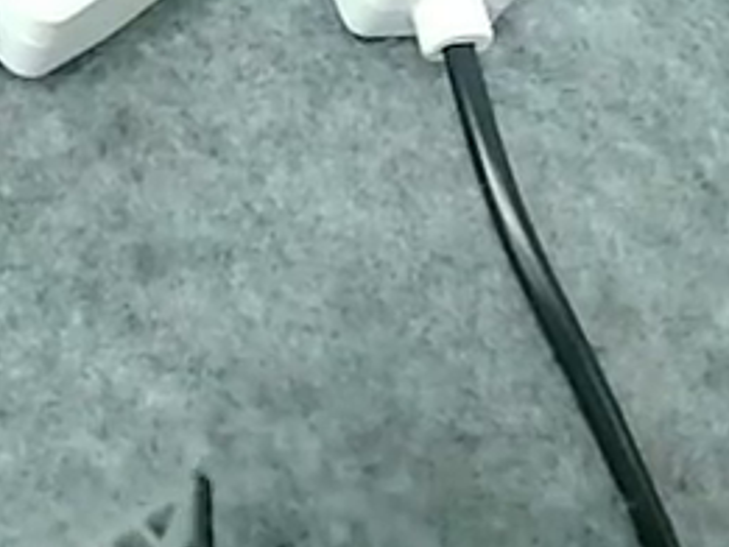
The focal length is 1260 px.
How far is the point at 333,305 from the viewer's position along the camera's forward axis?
0.181 m

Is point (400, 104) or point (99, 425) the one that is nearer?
point (99, 425)

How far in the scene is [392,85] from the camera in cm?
19.9

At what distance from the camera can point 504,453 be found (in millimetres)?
183

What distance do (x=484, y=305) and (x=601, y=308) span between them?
0.83 inches

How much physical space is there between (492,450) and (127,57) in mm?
78

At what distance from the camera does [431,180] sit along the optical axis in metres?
0.195

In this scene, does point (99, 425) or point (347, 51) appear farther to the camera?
point (347, 51)

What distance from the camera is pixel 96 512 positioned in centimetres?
15.8

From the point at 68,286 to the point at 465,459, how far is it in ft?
0.200

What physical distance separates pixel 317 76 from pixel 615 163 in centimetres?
5.4

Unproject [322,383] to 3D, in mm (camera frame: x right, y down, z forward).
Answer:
(-6, 16, 176)

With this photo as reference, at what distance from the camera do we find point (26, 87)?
0.573ft

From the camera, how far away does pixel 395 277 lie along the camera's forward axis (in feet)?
0.612

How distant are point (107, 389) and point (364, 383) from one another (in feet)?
0.120

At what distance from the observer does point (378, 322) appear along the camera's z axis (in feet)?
0.600

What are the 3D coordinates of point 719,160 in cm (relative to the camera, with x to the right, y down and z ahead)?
(6.2, -2.0, 22.1)

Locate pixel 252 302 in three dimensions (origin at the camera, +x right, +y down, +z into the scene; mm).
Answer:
(-16, 4, 176)

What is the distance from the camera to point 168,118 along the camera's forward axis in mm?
181

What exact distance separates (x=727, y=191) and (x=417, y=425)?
0.251 feet
